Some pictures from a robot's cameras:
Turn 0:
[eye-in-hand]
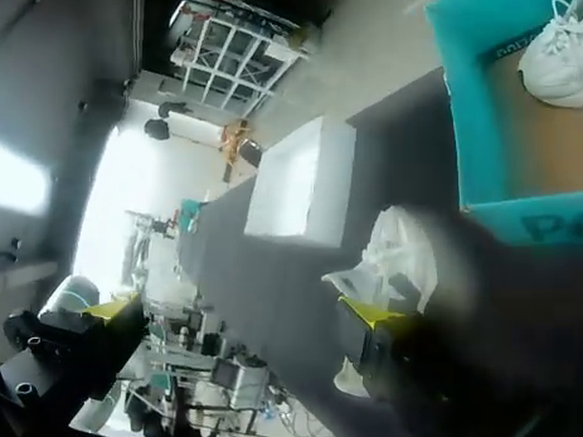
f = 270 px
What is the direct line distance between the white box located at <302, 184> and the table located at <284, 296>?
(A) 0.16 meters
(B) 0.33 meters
(B)
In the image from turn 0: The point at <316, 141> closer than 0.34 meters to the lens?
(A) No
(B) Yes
(A)
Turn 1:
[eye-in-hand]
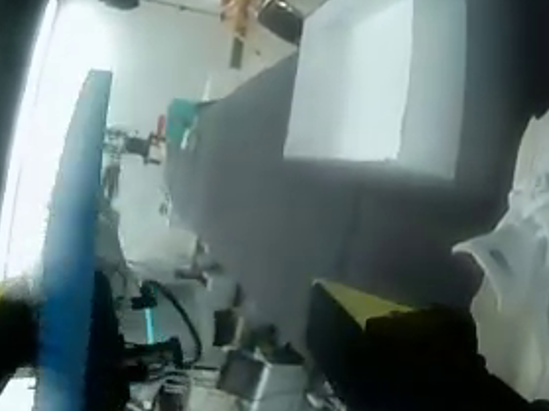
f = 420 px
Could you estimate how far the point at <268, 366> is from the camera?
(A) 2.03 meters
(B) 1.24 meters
(A)
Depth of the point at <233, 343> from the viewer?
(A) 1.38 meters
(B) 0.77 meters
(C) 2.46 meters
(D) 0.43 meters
(C)
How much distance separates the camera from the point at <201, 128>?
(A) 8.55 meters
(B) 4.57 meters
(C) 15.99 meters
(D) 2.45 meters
(D)
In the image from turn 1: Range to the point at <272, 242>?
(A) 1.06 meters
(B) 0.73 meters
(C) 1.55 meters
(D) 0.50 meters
(A)
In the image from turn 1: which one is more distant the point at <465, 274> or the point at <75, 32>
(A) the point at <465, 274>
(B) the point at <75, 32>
(B)
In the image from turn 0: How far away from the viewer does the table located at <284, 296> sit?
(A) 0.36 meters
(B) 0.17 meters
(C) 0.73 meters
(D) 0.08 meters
(C)
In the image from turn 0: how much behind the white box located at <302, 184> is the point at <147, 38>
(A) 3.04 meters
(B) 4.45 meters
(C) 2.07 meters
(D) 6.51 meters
(A)
